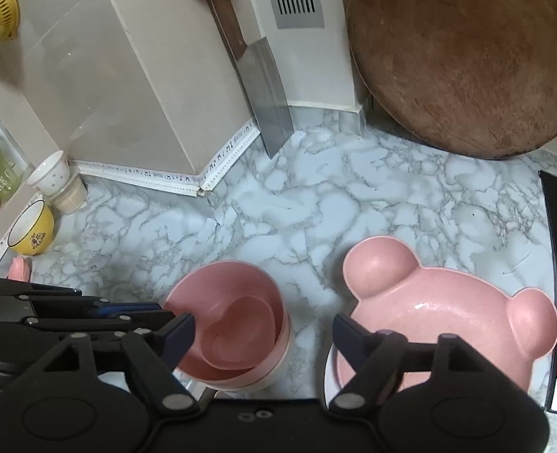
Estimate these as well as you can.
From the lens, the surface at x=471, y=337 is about 22.0 centimeters away.
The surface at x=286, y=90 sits 48.9 centimeters from the camera.
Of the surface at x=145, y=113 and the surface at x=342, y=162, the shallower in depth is the surface at x=145, y=113.
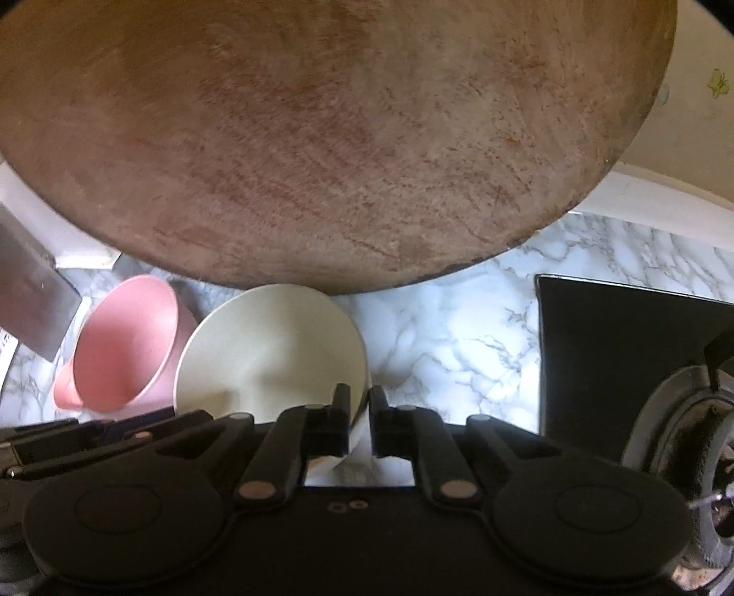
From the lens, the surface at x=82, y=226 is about 19.0 centimeters away.
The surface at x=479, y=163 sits 14.0 centimeters from the camera.
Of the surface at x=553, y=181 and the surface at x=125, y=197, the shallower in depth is the surface at x=553, y=181.
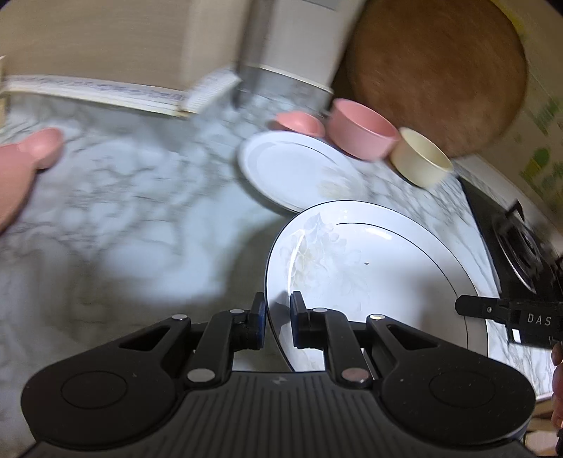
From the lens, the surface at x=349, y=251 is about 21.1 centimeters away.
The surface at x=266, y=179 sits 29.1 centimeters from the camera.
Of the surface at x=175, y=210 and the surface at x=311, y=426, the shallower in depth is the surface at x=311, y=426.
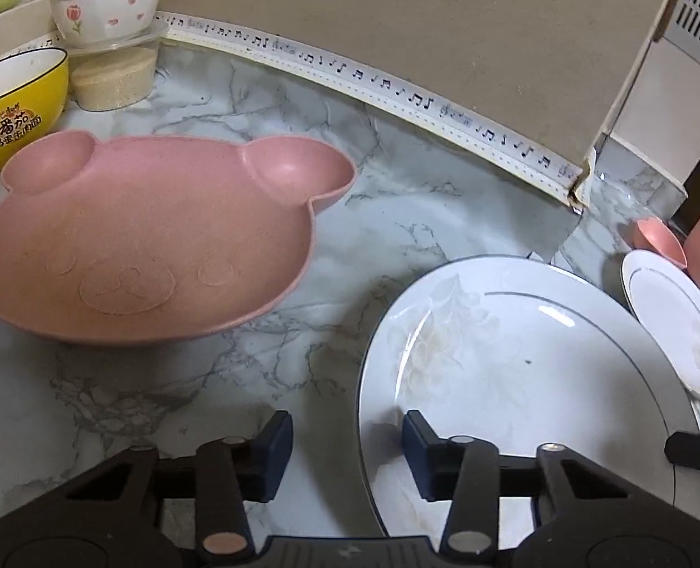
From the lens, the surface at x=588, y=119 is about 21.9 centimeters away.
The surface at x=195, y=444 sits 15.6 centimeters from the camera.
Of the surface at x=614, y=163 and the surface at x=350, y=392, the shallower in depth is the surface at x=350, y=392.
